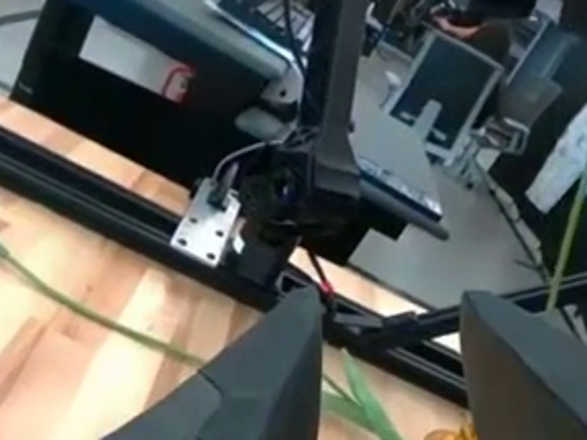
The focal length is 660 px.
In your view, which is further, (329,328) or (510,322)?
(329,328)

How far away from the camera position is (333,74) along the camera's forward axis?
1.924 ft

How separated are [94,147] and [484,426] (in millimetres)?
711

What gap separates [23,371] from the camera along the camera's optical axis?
44.1 cm

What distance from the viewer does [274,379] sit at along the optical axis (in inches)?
2.87

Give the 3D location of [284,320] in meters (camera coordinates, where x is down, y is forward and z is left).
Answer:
(0.014, 0.091, 0.001)

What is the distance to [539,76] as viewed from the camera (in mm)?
5353

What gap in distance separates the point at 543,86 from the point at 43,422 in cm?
552.4

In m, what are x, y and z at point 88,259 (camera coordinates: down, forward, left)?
(0.034, 0.581, 0.175)

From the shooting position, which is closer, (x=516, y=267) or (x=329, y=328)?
(x=329, y=328)

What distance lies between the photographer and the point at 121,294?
561 millimetres

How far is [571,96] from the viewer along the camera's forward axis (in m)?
5.101

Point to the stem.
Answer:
(585, 178)

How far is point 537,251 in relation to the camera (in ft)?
15.277

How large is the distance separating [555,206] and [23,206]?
4550 millimetres

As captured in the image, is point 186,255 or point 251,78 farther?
point 251,78

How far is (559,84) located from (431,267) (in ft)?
8.857

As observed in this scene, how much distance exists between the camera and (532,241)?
4.717m
